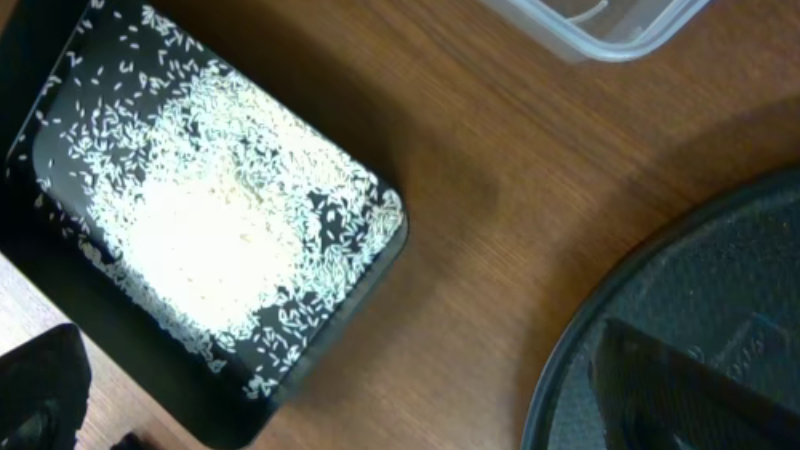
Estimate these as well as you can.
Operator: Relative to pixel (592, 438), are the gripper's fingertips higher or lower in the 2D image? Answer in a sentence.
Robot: The gripper's fingertips are higher in the 2D image.
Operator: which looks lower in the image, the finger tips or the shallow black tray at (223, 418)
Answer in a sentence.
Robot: In the image, the shallow black tray at (223, 418) appears lower than the finger tips.
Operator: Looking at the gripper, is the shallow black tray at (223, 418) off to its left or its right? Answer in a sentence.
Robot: That's left.
